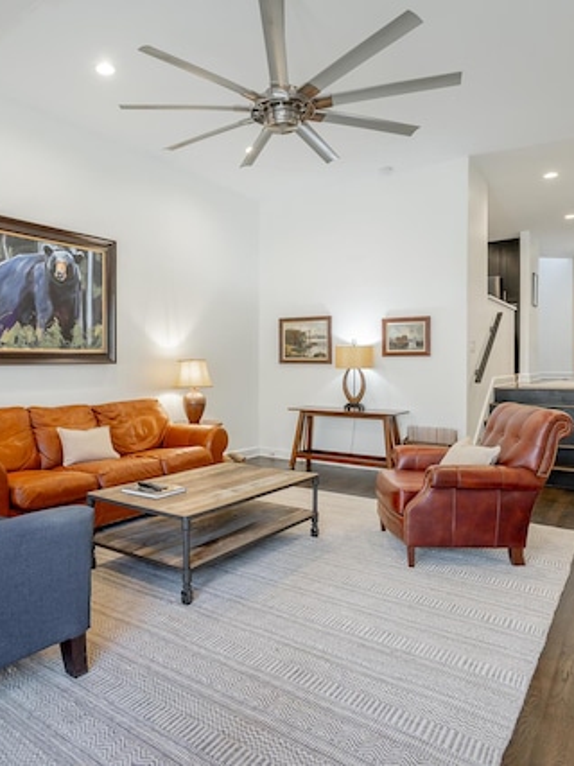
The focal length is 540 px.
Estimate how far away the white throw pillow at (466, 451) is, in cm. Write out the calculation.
Edge pixels: (446, 452), (499, 453)
Actual span ~ 33.2 cm
Apparent span = sqrt((499 - 446)**2 + (453 - 452)**2) = 53 px
Depth = focal length * actual span / apparent span = 540 * 33.2 / 53 = 338.3 cm
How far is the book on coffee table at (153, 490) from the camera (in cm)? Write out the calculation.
Edge pixels: (124, 486), (184, 492)
Actual span ~ 35.4 cm
Apparent span = sqrt((184 - 124)**2 + (492 - 486)**2) = 60 px
Depth = focal length * actual span / apparent span = 540 * 35.4 / 60 = 318.6 cm
